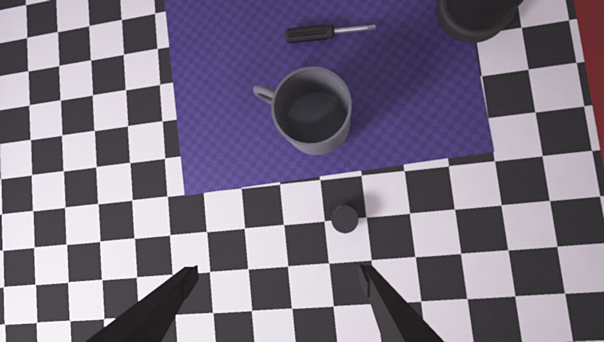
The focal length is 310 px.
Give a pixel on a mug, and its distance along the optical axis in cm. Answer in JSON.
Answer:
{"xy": [310, 109], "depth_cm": 41.0}

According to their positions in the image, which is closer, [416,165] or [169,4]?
[416,165]

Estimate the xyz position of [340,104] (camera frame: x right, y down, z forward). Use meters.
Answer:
(0.051, -0.087, 0.405)

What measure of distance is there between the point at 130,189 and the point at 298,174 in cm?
24.3

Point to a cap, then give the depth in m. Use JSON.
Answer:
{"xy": [345, 219], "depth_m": 0.376}

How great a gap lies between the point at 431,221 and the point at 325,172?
146 millimetres

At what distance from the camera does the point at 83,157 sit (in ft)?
1.496

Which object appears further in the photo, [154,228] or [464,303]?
[154,228]

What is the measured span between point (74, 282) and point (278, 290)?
299 millimetres

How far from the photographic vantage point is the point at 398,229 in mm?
390

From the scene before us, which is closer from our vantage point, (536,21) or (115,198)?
(536,21)

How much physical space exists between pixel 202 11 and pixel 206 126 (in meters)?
0.168

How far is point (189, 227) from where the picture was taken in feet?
1.401

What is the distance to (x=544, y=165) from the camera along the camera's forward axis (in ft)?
1.219

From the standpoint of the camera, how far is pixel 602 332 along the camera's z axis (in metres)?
0.352

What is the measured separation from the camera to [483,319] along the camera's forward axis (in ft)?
1.214

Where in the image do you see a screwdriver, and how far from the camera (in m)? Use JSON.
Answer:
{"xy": [320, 32], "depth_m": 0.400}

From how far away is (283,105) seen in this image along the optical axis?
1.235 ft

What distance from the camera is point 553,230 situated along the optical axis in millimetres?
366

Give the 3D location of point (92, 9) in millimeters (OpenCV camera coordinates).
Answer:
(-318, -245, 470)
